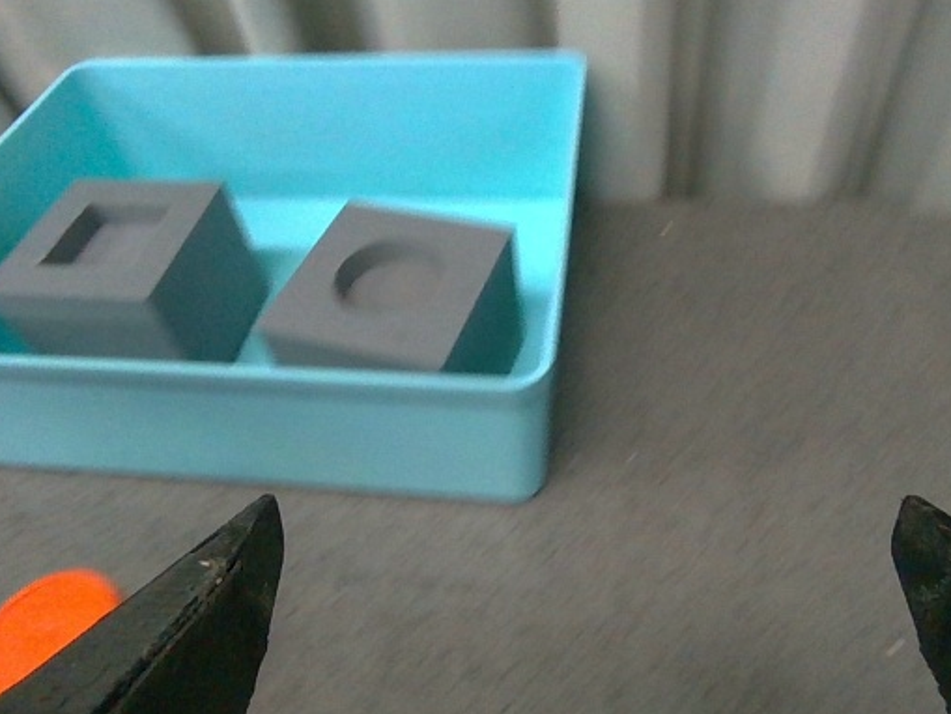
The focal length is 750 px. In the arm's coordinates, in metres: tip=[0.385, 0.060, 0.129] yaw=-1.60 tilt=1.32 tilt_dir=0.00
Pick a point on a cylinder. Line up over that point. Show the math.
Cylinder: at (38, 627)
Spot straight below the gripper: below the image
Offset right in the image ≈ -0.177 m
Offset up in the image ≈ 0.052 m
Image right, in the arm's axes = (cos(yaw), sin(yaw)) = (cos(-1.60), sin(-1.60)) = (-0.029, -1.000)
Image up, in the arm's axes = (-sin(yaw), cos(yaw)) = (1.000, -0.029)
Move = offset right × image right + offset up × image up = -0.177 × (-0.029, -1.000) + 0.052 × (1.000, -0.029) = (0.057, 0.175) m
Goal = tip + move = (0.385, 0.060) + (0.057, 0.175) = (0.442, 0.235) m
Length of the move = √(0.057² + 0.175²) = 0.184 m
Already lined up (within 0.02 m)? 0.184 ≥ 0.02, so no
